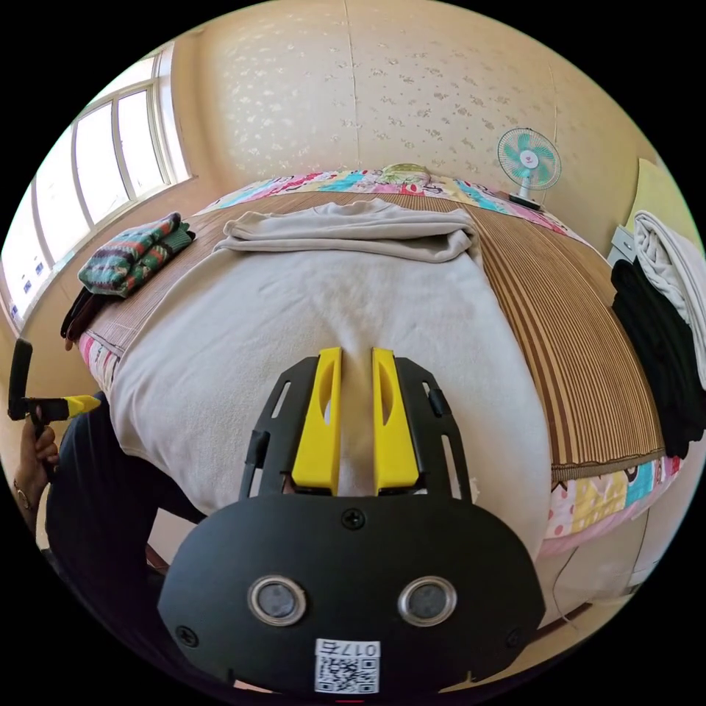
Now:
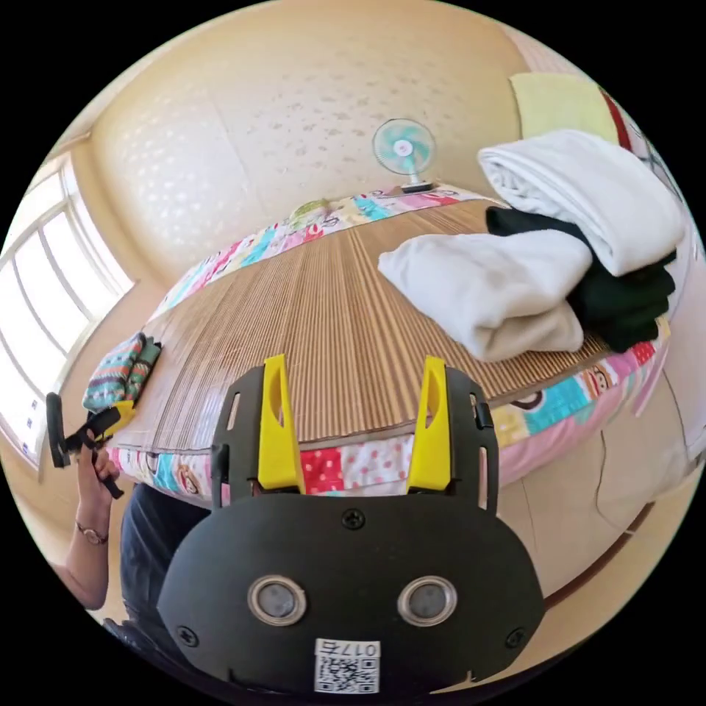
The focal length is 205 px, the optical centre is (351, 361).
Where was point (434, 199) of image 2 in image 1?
[544, 221]
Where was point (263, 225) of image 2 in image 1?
[351, 167]
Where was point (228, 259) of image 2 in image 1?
[302, 183]
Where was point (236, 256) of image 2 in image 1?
[313, 182]
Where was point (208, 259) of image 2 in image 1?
[278, 179]
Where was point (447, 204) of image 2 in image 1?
[558, 232]
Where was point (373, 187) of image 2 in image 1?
[480, 180]
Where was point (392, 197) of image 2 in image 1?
[498, 198]
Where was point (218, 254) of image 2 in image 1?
[291, 177]
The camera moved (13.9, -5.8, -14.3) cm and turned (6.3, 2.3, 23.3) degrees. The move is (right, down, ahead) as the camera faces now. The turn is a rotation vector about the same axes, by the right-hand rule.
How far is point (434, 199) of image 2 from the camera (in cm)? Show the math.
In image 1: (544, 221)
Lens distortion: too large to triangulate
Estimated depth ≈ 84.7 cm
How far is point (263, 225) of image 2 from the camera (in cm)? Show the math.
In image 1: (351, 167)
Lens distortion: too large to triangulate
Estimated depth ≈ 145.0 cm
